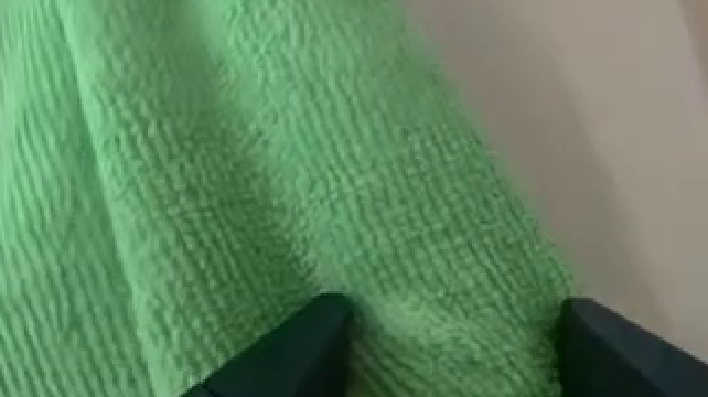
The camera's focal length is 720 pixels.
Judging from the image, how far is the raised ridge seen at (440, 384) from the spot at pixel (261, 199)? Answer: about 4.1 centimeters
Is the distance from the camera to the raised ridge seen at (440, 384) greater than the distance to the spot at pixel (89, 124)? Write 1 for yes and 0 for no. Answer: 0
I'd like the distance from the camera to the spot at pixel (435, 279). Answer: about 10.5 centimeters
What is the distance between the camera and the spot at pixel (153, 290)? Answer: about 10.8 centimeters
Report the point-to-point distance between the spot at pixel (435, 279) and the spot at pixel (89, 124). Answer: about 6.3 centimeters
Quick check: how far is the spot at pixel (87, 184) from the spot at pixel (153, 290)? Answer: about 2.5 centimeters
I want to know how far the spot at pixel (261, 199) is from the camera. Answer: about 11.6 centimeters
Is it more than 30 centimeters from the camera to the spot at pixel (87, 184)? Write 1 for yes and 0 for no. Answer: 0
